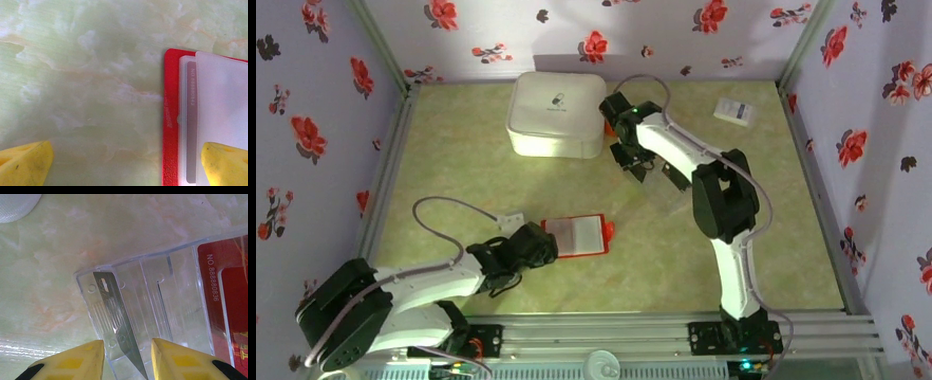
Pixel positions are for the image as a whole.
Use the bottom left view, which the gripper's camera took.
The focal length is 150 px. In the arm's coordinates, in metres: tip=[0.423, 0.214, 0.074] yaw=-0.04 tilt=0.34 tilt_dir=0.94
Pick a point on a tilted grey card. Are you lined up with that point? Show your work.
Tilted grey card: at (116, 314)
Where the gripper would land: (115, 314)
Gap right in the image ≈ 0.001 m
Gap up in the image ≈ 0.001 m
Image right, in the arm's axes = (cos(yaw), sin(yaw)) = (cos(-0.04), sin(-0.04)) = (0.999, -0.040)
Image up, in the arm's axes = (-sin(yaw), cos(yaw)) = (0.040, 0.999)
Move = gap right × image right + gap up × image up = 0.001 × (0.999, -0.040) + 0.001 × (0.040, 0.999) = (0.001, 0.001) m
Goal = tip + move = (0.423, 0.214) + (0.001, 0.001) = (0.424, 0.215) m
Distance to move = √(0.001² + 0.001²) = 0.001 m
Lined up (within 0.02 m)? 0.001 < 0.02, so yes
